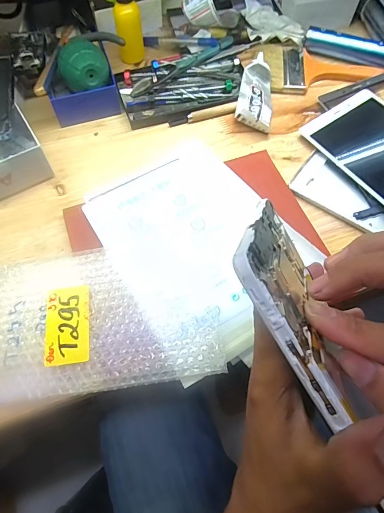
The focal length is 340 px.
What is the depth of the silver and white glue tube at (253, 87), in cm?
44.8
